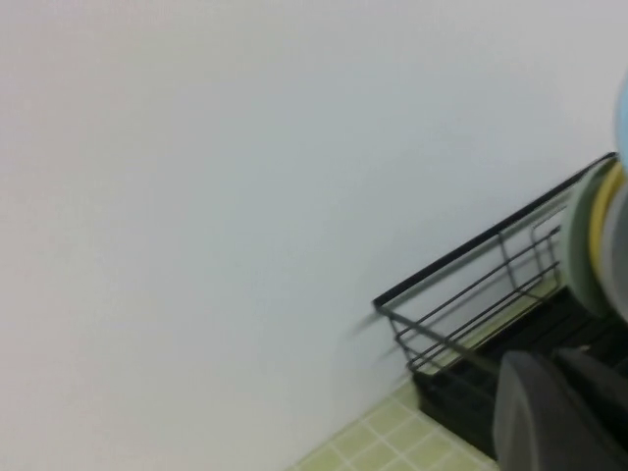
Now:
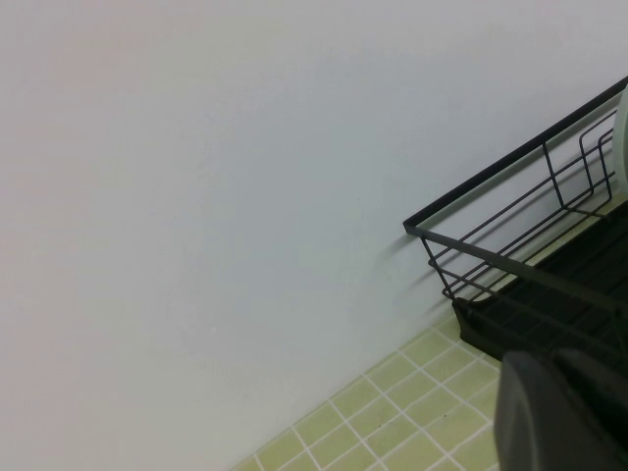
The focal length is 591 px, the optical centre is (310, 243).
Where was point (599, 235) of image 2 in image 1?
[546, 317]
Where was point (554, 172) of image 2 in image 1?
[509, 258]
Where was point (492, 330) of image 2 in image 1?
[449, 406]
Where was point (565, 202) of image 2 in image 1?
[518, 286]
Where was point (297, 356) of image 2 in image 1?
[268, 423]
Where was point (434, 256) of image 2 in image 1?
[399, 333]
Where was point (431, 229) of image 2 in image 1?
[396, 308]
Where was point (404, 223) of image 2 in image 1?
[374, 301]
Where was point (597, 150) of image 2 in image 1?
[545, 241]
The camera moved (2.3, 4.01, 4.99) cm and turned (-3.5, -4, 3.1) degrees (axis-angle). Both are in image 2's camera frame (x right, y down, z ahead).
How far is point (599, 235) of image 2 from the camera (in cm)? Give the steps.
Same point in image 1: (546, 317)
Lens distortion: small
Without the rotation = (546, 317) rotated by (3.5, 4, -3.1) degrees = (597, 268)
Disparity in y = 268 - 235 = 33 px
Pixels from centre = 268 - 243 = 25 px
Depth = (focal length * move down - pixels from centre * move ahead) / disparity = (591 * 4.01 - 25 * 4.99) / 33 = (2369.91 - 124.75) / 33 = 2245.16 / 33 = 68.0 cm
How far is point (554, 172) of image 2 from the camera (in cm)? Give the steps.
Same point in image 1: (509, 258)
Lens distortion: small
Without the rotation = (509, 258) rotated by (3.5, 4, -3.1) degrees = (556, 210)
Disparity in y = 210 - 172 = 38 px
Pixels from centre = 210 - 243 = -33 px
Depth = (focal length * move down - pixels from centre * move ahead) / disparity = (591 * 4.01 - (-33) * 4.99) / 38 = (2369.91 - (-164.67)) / 38 = 2534.58 / 38 = 66.7 cm
